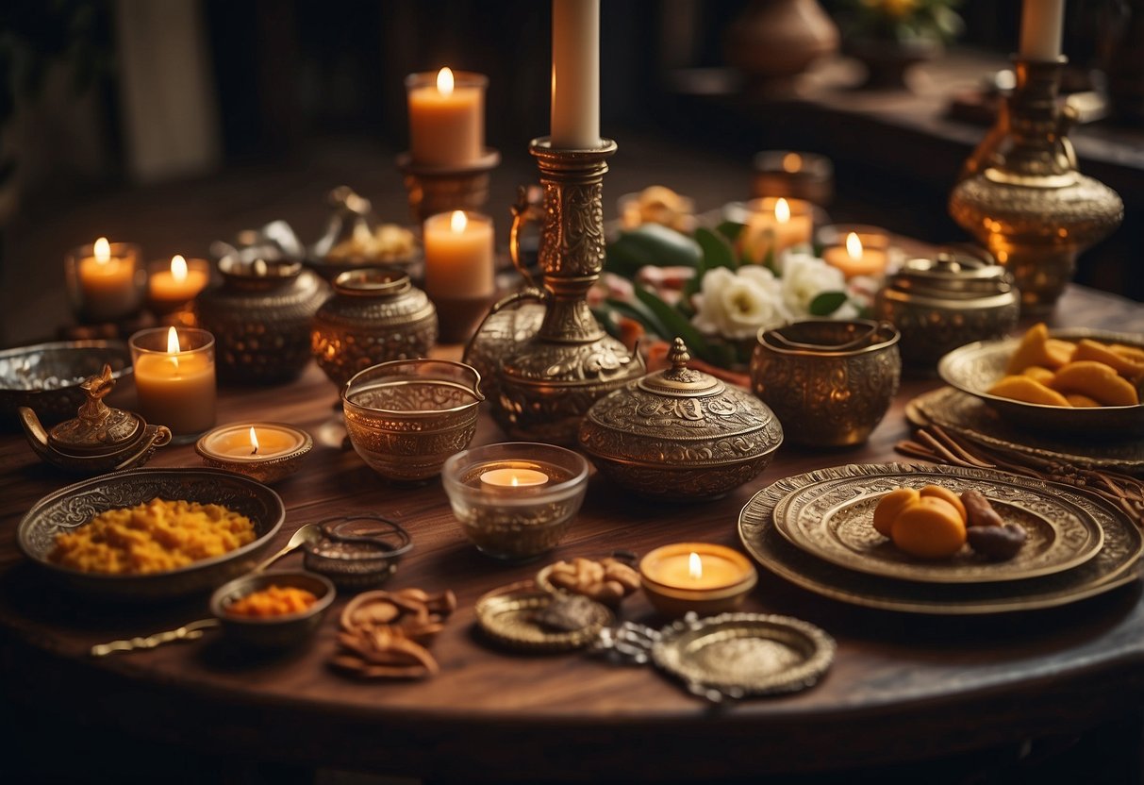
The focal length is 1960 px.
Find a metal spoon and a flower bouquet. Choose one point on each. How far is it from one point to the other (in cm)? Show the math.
Metal spoon: pixel (204, 624), depth ≈ 125.3 cm
Flower bouquet: pixel (715, 292), depth ≈ 172.4 cm
Difference across the image ≈ 43.2 cm
Depth difference = 172.4 − 125.3 = 47.1 cm
Straight-line distance = √(difference across the image² + depth difference²) = √(43.2² + 47.1²) = 63.9 cm
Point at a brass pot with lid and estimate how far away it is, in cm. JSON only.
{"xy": [681, 434], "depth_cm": 141.3}
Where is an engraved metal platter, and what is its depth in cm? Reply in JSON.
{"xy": [875, 554], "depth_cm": 132.0}
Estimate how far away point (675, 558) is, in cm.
130.1
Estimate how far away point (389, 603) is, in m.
1.277
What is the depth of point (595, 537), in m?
1.394
